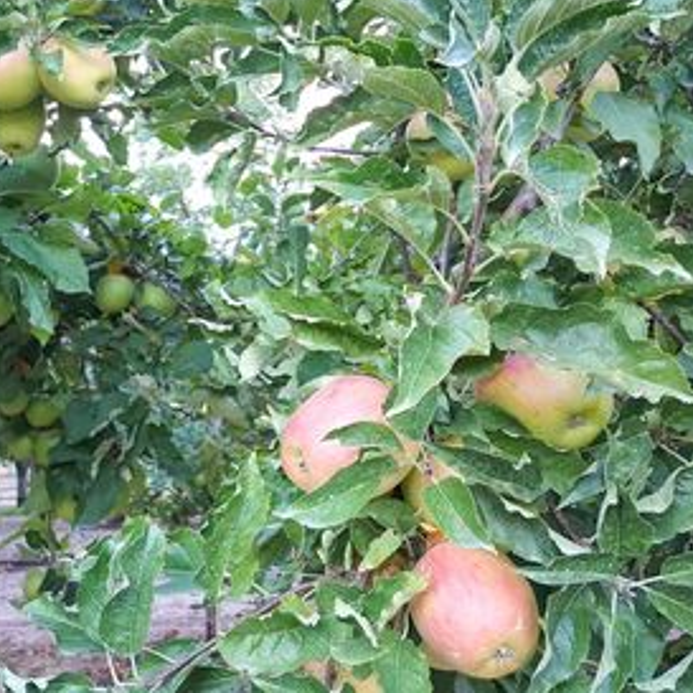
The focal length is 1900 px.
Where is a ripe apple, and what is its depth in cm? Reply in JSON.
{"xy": [547, 402], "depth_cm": 106.1}
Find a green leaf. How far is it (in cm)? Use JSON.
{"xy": [595, 349], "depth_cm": 98.2}
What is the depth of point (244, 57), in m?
1.305
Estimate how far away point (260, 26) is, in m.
1.264
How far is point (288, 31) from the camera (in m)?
1.268
